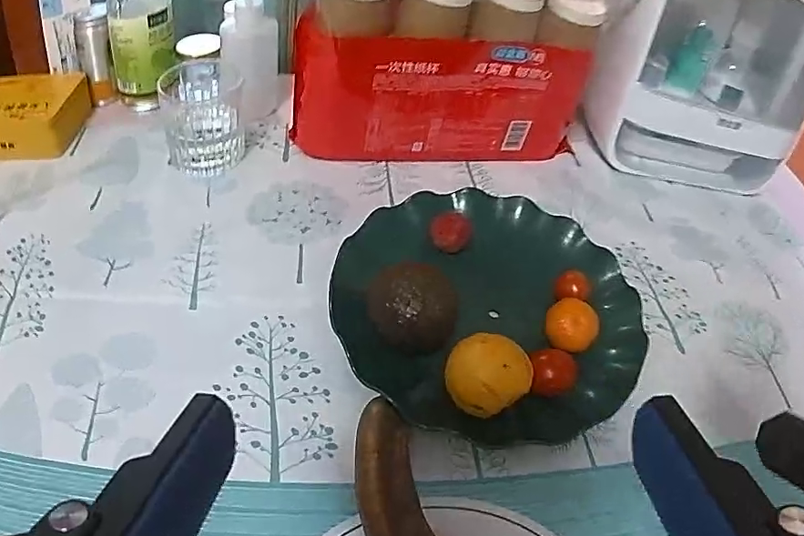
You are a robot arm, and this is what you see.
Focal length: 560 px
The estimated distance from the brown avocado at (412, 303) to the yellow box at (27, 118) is 0.438 m.
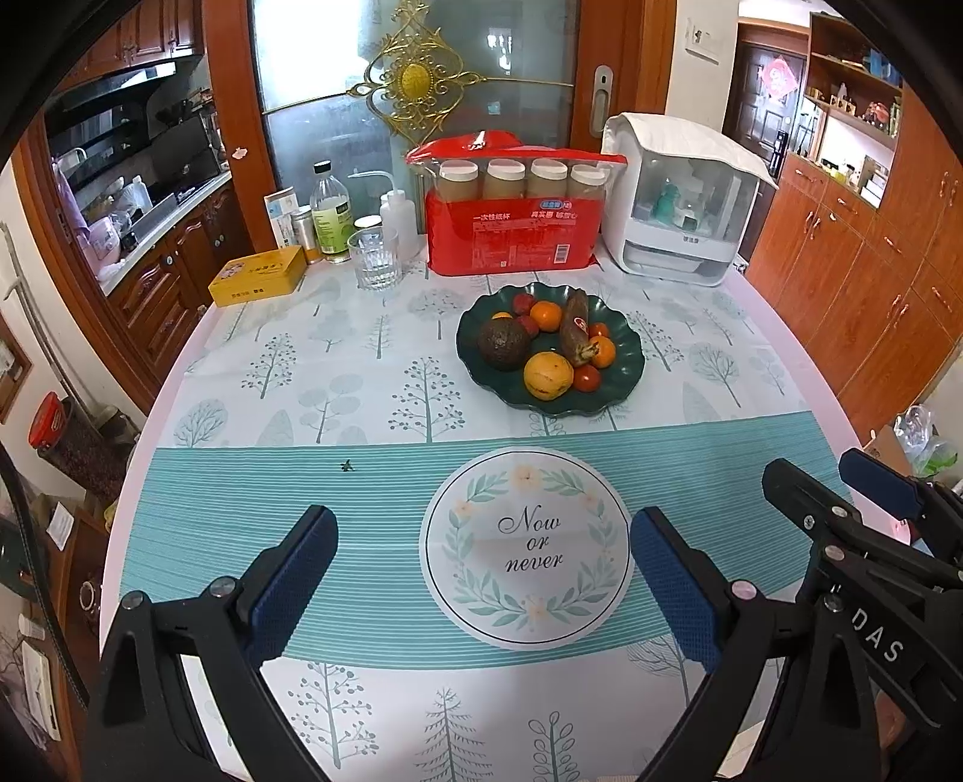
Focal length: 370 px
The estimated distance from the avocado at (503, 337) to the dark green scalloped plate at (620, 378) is 0.152 m.
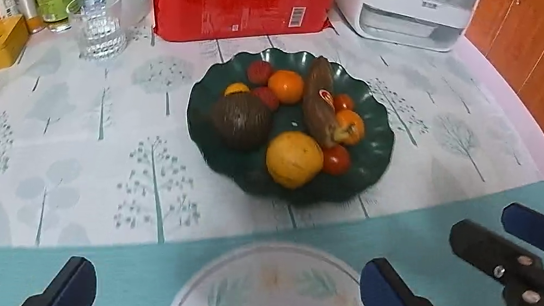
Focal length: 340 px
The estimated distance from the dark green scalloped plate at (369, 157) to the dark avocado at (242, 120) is 0.150 m.
